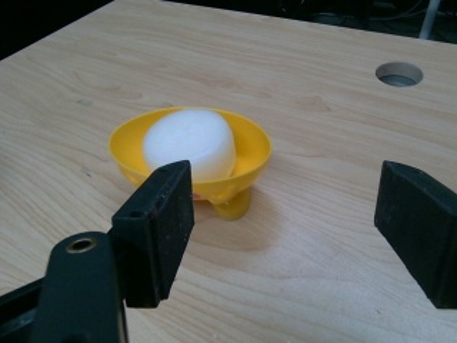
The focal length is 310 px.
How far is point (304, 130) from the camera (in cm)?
30.3
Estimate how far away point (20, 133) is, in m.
0.352
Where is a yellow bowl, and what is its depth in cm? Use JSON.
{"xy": [224, 192], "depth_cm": 20.8}
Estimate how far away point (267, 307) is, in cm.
19.8
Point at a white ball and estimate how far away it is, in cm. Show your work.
Pixel: (189, 136)
Edge pixels: (143, 145), (233, 145)
Apparent span = 233 - 143 = 90 px
Physical span ~ 6.3 cm
Depth = focal length * physical span / apparent span = 310 * 6.3 / 90 = 21.7 cm
